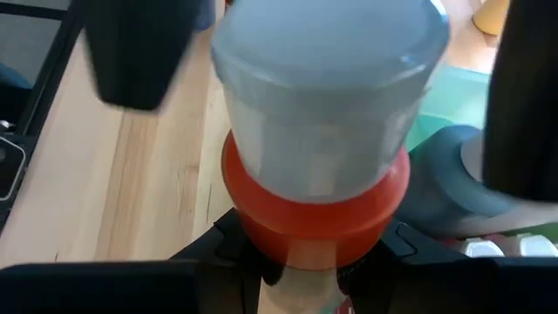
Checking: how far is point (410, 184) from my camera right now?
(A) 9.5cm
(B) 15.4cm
(B) 15.4cm
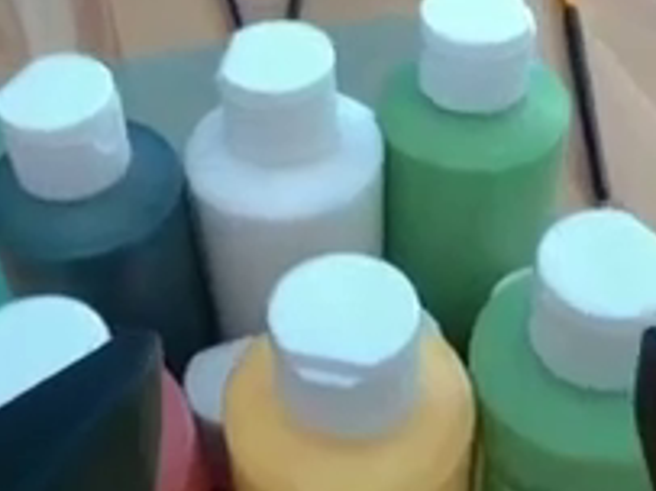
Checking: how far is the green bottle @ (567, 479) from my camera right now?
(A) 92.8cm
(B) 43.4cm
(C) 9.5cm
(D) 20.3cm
(D) 20.3cm
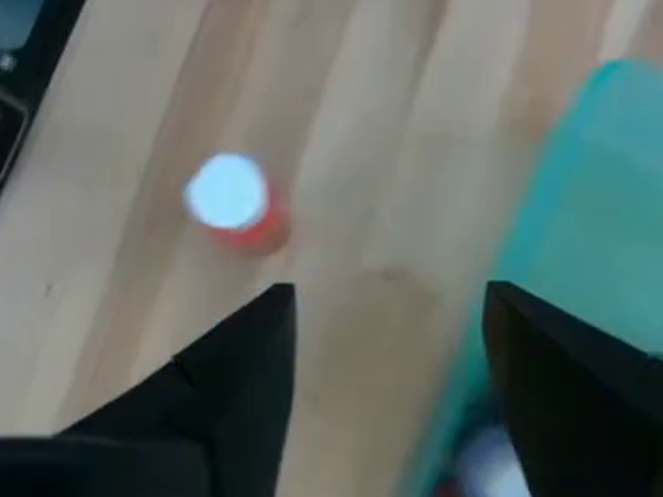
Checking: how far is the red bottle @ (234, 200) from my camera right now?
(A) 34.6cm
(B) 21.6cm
(B) 21.6cm
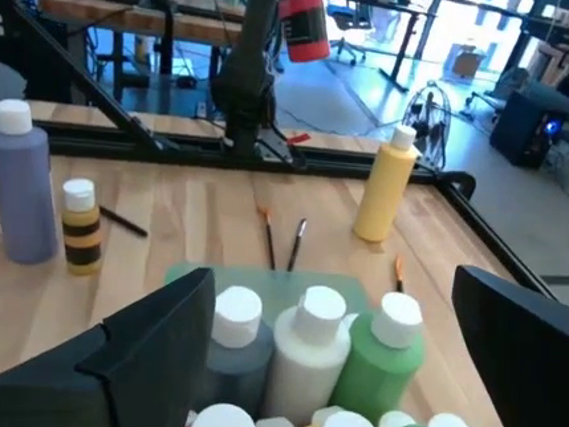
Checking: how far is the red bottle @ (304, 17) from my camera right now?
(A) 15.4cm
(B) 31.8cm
(B) 31.8cm
